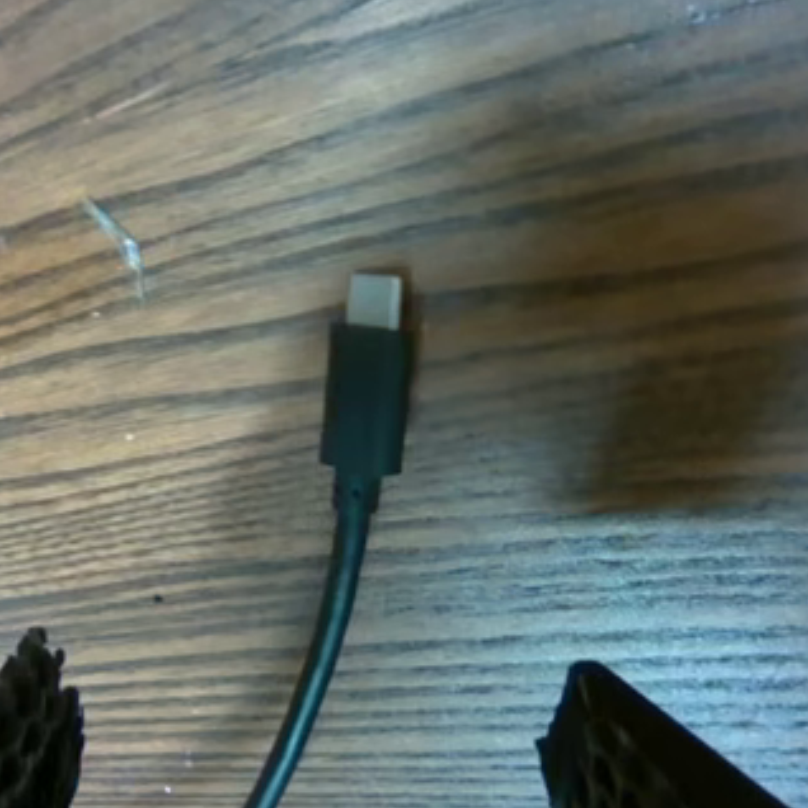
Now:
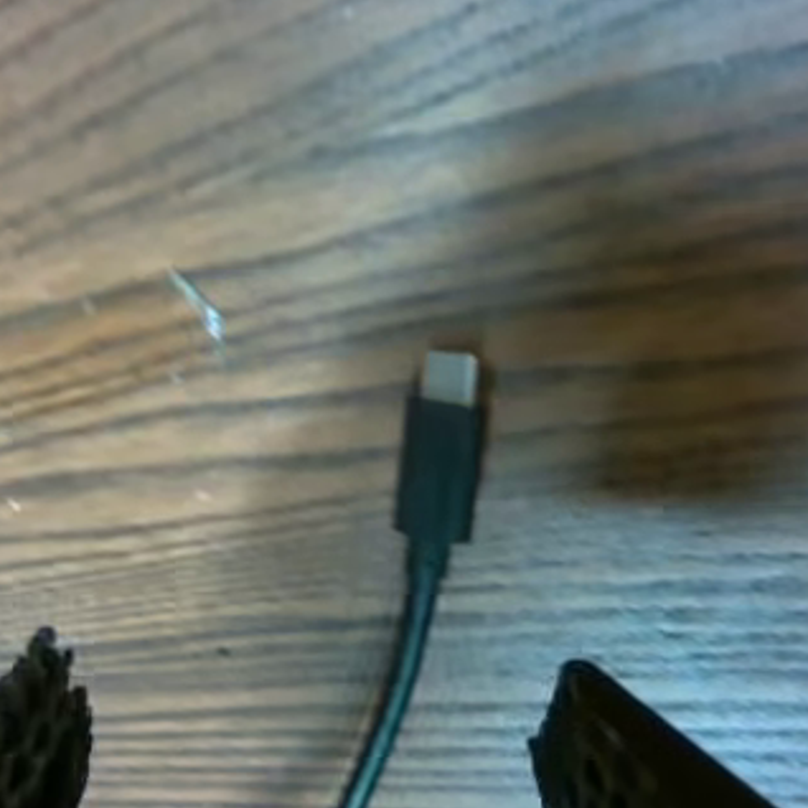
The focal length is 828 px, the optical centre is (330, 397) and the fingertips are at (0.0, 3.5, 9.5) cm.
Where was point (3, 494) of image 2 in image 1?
out of view
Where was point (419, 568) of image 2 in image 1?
[347, 502]
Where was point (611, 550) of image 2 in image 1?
[545, 479]
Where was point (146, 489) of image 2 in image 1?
[70, 432]
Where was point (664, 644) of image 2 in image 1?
[603, 573]
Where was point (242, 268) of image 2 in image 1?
[158, 193]
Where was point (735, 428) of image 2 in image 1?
[670, 345]
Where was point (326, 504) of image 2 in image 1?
[254, 441]
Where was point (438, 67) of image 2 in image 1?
out of view
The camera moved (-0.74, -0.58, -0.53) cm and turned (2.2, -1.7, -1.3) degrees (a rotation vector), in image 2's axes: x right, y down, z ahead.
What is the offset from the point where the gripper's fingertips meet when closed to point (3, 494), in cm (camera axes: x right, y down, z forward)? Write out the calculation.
In image 1: out of view, so can't triangulate
Depth by eye ≈ 15.6 cm
Right of the camera = (x - centre x) × depth / focal length = (3 - 330) × 15.6 / 828 = -6.2 cm
Down from the camera = (y - centre y) × depth / focal length = (494 - 397) × 15.6 / 828 = 1.8 cm
Offset = (right, down, depth) - fingertips = (-6.2, 1.8, 15.6) - (0.0, 3.5, 9.5) = (-6.2, -1.7, 6.1) cm
Between the fingers? no
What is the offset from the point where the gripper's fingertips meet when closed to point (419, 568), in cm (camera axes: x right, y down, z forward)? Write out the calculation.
In image 1: (347, 502)
Lens distortion: small
Without the rotation = (347, 502) rotated by (-2.2, 1.7, 1.3) degrees = (369, 535)
Shift in x = 369 - 419 = -50 px
Pixels from centre = 369 - 330 = 39 px
Depth = (focal length × move right - pixels from centre × move ahead) / shift = (828 × (-0.74) - 39 × (-0.53)) / (-50) = (-612.72 - (-20.67)) / (-50) = -592.05 / (-50) = 11.8 cm
Right of the camera = (x - centre x) × depth / focal length = (419 - 330) × 11.8 / 828 = 1.3 cm
Down from the camera = (y - centre y) × depth / focal length = (568 - 397) × 11.8 / 828 = 2.4 cm
Offset = (right, down, depth) - fingertips = (1.3, 2.4, 11.8) - (0.0, 3.5, 9.5) = (1.3, -1.1, 2.3) cm
Between the fingers? no
